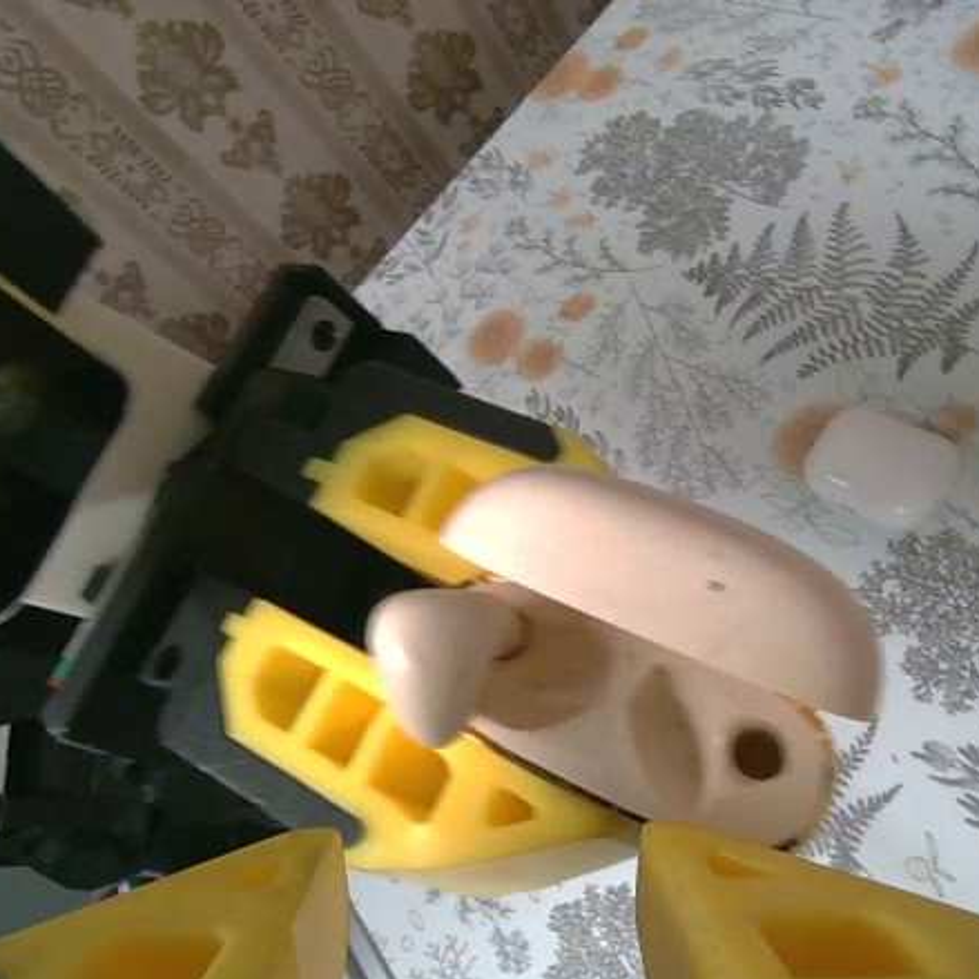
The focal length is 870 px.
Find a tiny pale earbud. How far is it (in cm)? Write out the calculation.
Location: (433, 641)
Edges: (393, 709), (471, 590)
Span in pixels = sqrt((471 - 393)**2 + (709 - 590)**2) = 142 px
Actual span ~ 1.6 cm
Distance from the camera = focal length * actual span / span in pixels = 870 * 1.6 / 142 = 9.8 cm
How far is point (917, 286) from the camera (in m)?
0.41
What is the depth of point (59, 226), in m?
0.12
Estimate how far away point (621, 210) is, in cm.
53.3
